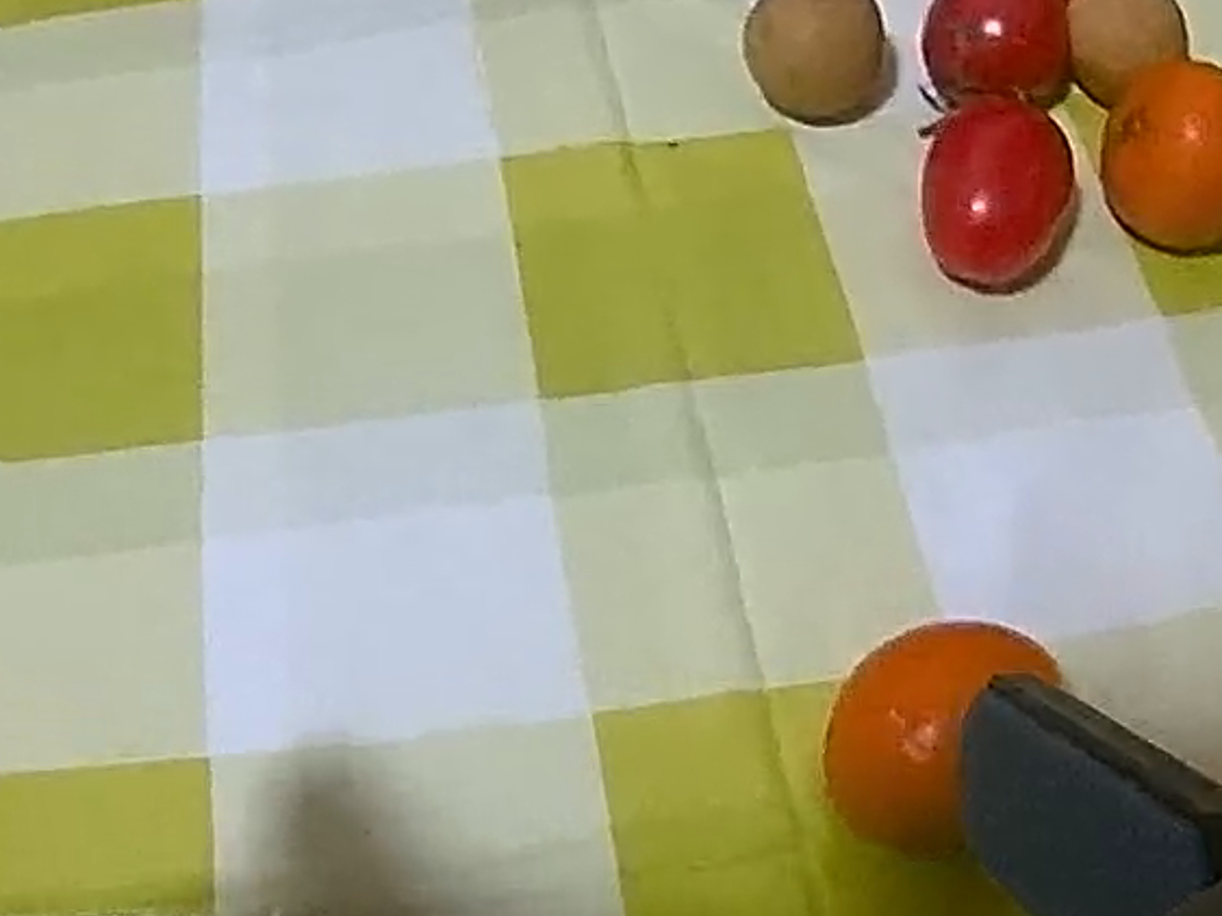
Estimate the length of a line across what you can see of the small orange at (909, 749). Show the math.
Real span ≈ 3.3 cm
Endpoints: (861, 833), (984, 623)
Apparent span = √((984 − 861)² + (833 − 623)²) = 243 px
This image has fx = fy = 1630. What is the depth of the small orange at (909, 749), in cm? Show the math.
Depth = focal length × real span / apparent span = 1630 × 3.3 / 243 = 22.1 cm
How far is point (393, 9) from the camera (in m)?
0.338
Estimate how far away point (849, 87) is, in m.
0.300
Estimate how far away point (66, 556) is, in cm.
25.9
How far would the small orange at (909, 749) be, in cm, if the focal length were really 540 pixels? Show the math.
Depth = focal length × real span / apparent span = 540 × 3.3 / 243 = 7.3 cm
